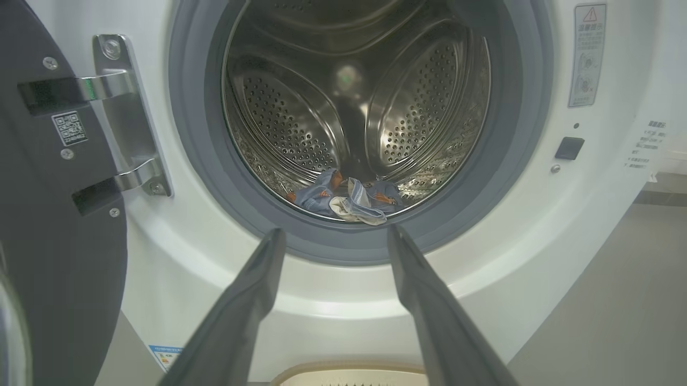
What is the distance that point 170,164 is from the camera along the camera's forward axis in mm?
242

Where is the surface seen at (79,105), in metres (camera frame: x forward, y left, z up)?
(0.171, 0.183, 0.070)

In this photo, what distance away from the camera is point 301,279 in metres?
0.33

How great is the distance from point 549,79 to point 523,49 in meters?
0.04

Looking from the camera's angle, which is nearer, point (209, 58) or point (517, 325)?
point (209, 58)

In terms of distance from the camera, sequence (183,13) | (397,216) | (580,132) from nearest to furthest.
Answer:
(183,13), (580,132), (397,216)

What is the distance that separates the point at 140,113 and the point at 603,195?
1.445 ft

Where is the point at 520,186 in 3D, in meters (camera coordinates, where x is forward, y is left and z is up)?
(0.269, -0.182, 0.020)

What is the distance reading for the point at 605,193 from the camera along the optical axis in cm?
25.5

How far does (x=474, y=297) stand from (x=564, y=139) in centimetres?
20.6

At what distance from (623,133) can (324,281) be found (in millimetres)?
339

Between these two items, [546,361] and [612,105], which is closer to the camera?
[612,105]

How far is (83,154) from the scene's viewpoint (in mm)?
176

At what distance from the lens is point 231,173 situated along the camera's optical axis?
0.26 meters

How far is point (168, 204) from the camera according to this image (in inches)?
10.37

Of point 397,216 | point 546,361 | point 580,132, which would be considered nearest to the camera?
point 580,132

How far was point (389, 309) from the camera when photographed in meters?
0.35

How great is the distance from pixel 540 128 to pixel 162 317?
0.48 metres

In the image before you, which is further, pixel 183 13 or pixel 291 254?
pixel 291 254

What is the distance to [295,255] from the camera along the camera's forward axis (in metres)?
0.31

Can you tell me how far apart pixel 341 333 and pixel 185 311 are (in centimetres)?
20.6

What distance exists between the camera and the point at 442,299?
69 mm

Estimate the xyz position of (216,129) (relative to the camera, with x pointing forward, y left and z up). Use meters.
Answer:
(0.241, 0.119, 0.071)
